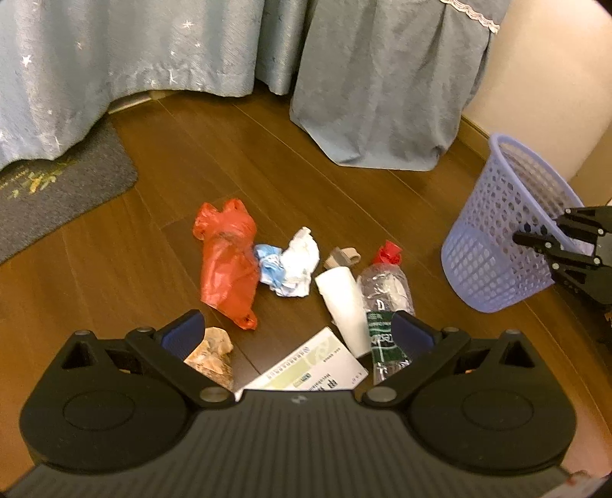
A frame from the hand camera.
More than 60 cm between the camera and the small tape roll at (x=340, y=258)?
No
What distance is the draped cloth at (x=382, y=95) from the camera at, in cm? Digits only.
42.3
Give me the range from the camera to the brown paper wad at (x=212, y=358). In cm, please. Digits only.
23.2
When you look at this picture and think about how far things are from the camera, which would you say is nearer, the spot at pixel (x=283, y=105) or the white tube at (x=344, y=302)?
white tube at (x=344, y=302)
What's the range from the camera to the red plastic bag at (x=227, y=264), in cm? Digits only.
26.1
Give me the range from the camera to the flat printed box at (x=310, y=367). In cm, please. Digits only.
26.9
How far does the spot at pixel (x=430, y=363) lie from the point of view of this shot, in cm? Digits only.
7.4
